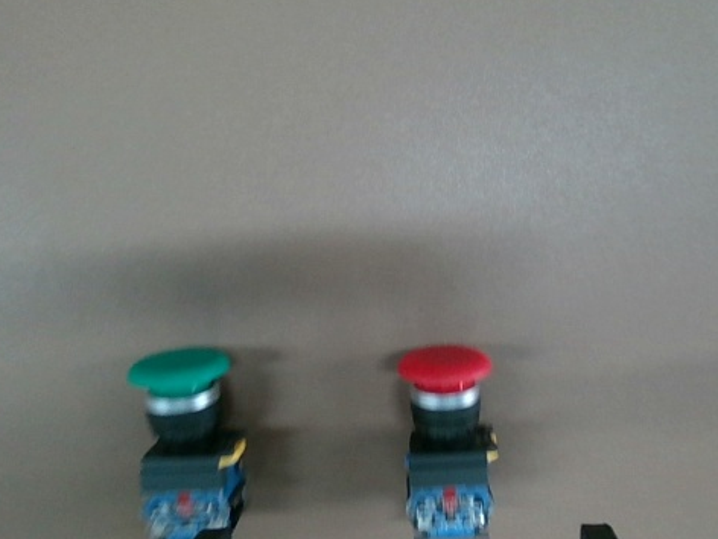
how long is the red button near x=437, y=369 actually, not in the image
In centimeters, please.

3.8 centimeters

